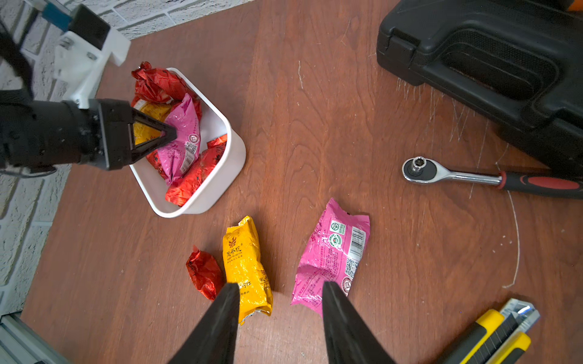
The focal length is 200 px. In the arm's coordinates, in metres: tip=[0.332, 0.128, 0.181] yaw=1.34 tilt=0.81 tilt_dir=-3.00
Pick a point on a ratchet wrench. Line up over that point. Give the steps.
Ratchet wrench: at (422, 170)
Where the gripper would land: (330, 265)
Offset right in the image ≈ 0.101 m
Offset up in the image ≈ 0.092 m
Image right, in the arm's axes = (cos(yaw), sin(yaw)) = (cos(1.34), sin(1.34)) = (0.229, 0.973)
Image up, in the arm's axes = (-sin(yaw), cos(yaw)) = (-0.973, 0.229)
Move = offset right × image right + offset up × image up = 0.101 × (0.229, 0.973) + 0.092 × (-0.973, 0.229) = (-0.066, 0.119) m
Target = tip + move = (0.332, 0.128) + (-0.066, 0.119) = (0.266, 0.247) m
Distance to move = √((-0.066)² + 0.119²) = 0.136 m
Lined up before moving (within 0.02 m)? 0.136 ≥ 0.02, so no
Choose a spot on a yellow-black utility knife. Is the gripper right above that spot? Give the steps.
Yellow-black utility knife: at (495, 342)
Where the gripper would land: (330, 265)
Offset right in the image ≈ 0.135 m
Offset up in the image ≈ -0.053 m
Image right, in the arm's axes = (cos(yaw), sin(yaw)) = (cos(1.34), sin(1.34)) = (0.229, 0.973)
Image up, in the arm's axes = (-sin(yaw), cos(yaw)) = (-0.973, 0.229)
Move = offset right × image right + offset up × image up = 0.135 × (0.229, 0.973) + (-0.053) × (-0.973, 0.229) = (0.082, 0.119) m
Target = tip + move = (0.332, 0.128) + (0.082, 0.119) = (0.414, 0.247) m
Distance to move = √(0.082² + 0.119²) = 0.145 m
Lined up (within 0.02 m)? 0.145 ≥ 0.02, so no
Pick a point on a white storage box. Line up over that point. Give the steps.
White storage box: at (215, 126)
Where the gripper would land: (330, 265)
Offset right in the image ≈ -0.195 m
Offset up in the image ≈ 0.207 m
Image right, in the arm's axes = (cos(yaw), sin(yaw)) = (cos(1.34), sin(1.34)) = (0.229, 0.973)
Image up, in the arm's axes = (-sin(yaw), cos(yaw)) = (-0.973, 0.229)
Move = offset right × image right + offset up × image up = -0.195 × (0.229, 0.973) + 0.207 × (-0.973, 0.229) = (-0.246, -0.142) m
Target = tip + move = (0.332, 0.128) + (-0.246, -0.142) = (0.086, -0.014) m
Distance to move = √((-0.246)² + (-0.142)²) = 0.284 m
Lined up before moving (within 0.02 m)? 0.284 ≥ 0.02, so no
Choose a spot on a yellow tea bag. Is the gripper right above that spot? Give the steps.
Yellow tea bag: at (241, 255)
Where the gripper would land: (330, 265)
Offset right in the image ≈ -0.108 m
Offset up in the image ≈ 0.008 m
Image right, in the arm's axes = (cos(yaw), sin(yaw)) = (cos(1.34), sin(1.34)) = (0.229, 0.973)
Image up, in the arm's axes = (-sin(yaw), cos(yaw)) = (-0.973, 0.229)
Move = offset right × image right + offset up × image up = -0.108 × (0.229, 0.973) + 0.008 × (-0.973, 0.229) = (-0.033, -0.103) m
Target = tip + move = (0.332, 0.128) + (-0.033, -0.103) = (0.299, 0.025) m
Distance to move = √((-0.033)² + (-0.103)²) = 0.108 m
Lined up (within 0.02 m)? 0.108 ≥ 0.02, so no
